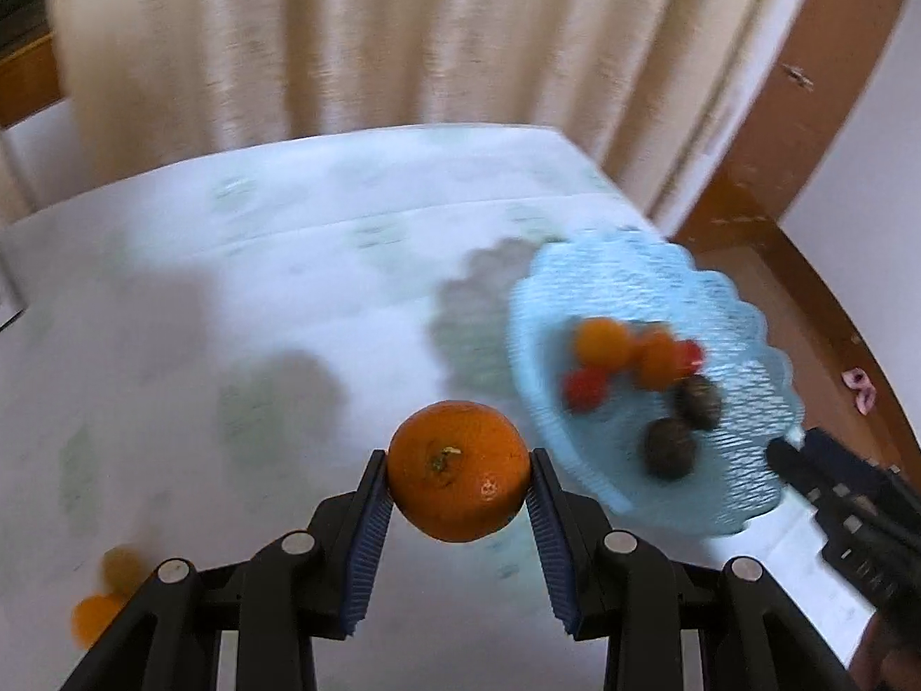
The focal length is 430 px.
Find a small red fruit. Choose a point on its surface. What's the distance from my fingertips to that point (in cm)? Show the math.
Where the fingertips would meet: pixel (457, 463), depth ≈ 13.1 cm
Small red fruit: pixel (586, 386), depth ≈ 24.9 cm
Forward = object depth - fingertip depth = 24.9 - 13.1 = 11.8 cm
Right of the fingertips ≈ 7.6 cm
Down from the fingertips ≈ -1.4 cm
Straight-line distance = √(forward² + right² + down²) = √(11.8² + 7.6² + (-1.4)²) = 14.1 cm
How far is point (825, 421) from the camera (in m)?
1.329
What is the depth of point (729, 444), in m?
0.251
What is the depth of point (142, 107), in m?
0.400
